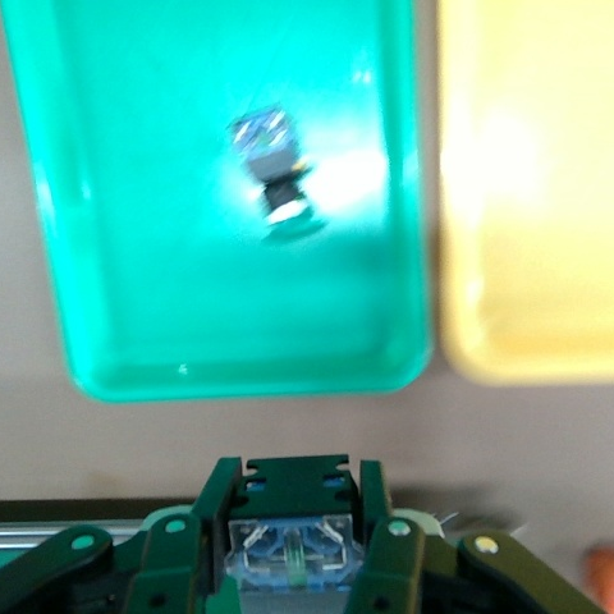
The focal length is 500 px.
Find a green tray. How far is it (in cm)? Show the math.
Location: (186, 301)
Opposite edges: (39, 201), (420, 186)
Size in the image = √((420 − 39)² + (201 − 186)²) = 381 px
Physical size ≈ 25.2 cm
Depth = focal length × physical size / size in the image = 500 × 25.2 / 381 = 33.1 cm
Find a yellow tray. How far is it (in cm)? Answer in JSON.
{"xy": [592, 111], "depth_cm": 31.1}
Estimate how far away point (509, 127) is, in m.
0.316
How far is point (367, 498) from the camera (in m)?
0.133
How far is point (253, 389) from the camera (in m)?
0.343
